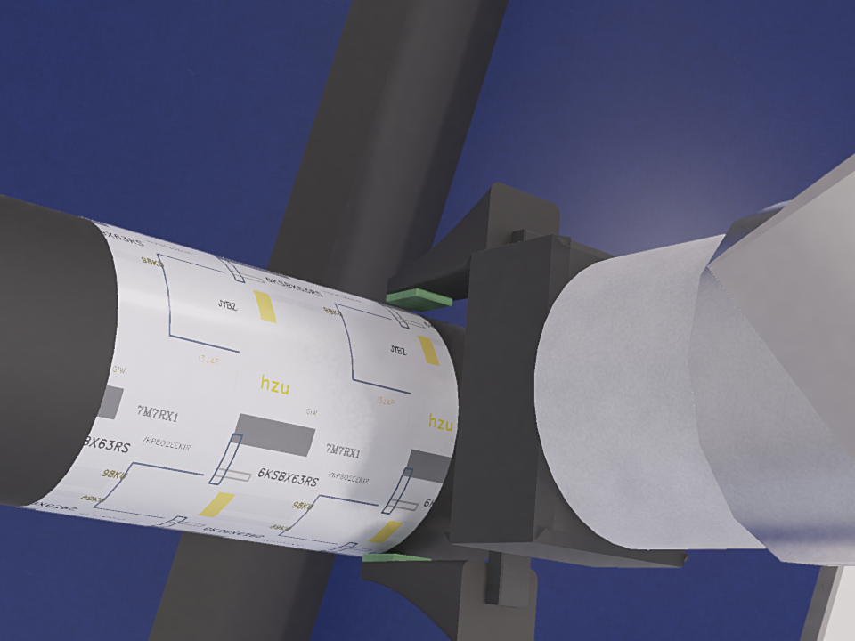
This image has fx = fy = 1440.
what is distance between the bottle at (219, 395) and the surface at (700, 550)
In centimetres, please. 125.0 centimeters.
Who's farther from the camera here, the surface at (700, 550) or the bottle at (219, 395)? The surface at (700, 550).
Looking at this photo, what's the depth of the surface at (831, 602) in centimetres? 61.5 centimeters.
